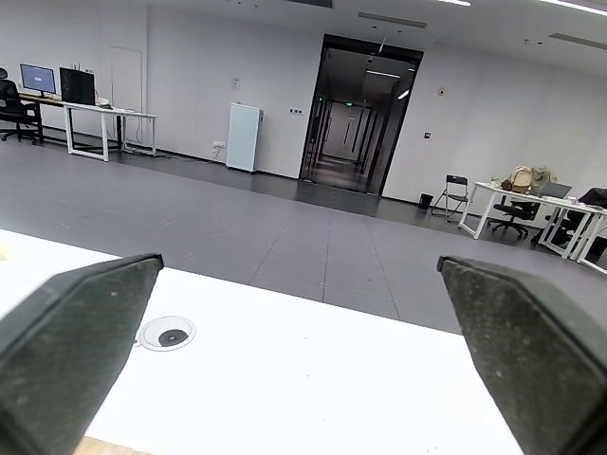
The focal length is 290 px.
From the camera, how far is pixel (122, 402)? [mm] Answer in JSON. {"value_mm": 260}
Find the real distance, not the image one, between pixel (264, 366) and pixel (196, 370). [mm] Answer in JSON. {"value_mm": 72}
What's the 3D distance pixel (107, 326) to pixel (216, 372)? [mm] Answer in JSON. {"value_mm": 264}
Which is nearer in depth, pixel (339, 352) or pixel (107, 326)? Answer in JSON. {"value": "pixel (107, 326)"}
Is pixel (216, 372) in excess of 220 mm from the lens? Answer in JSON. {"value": true}
